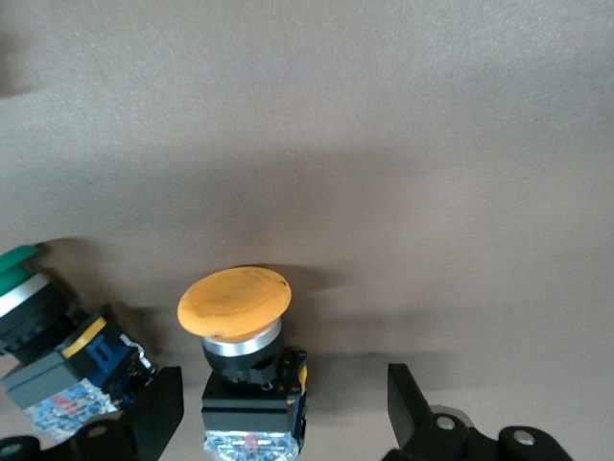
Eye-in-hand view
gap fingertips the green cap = 11 centimetres
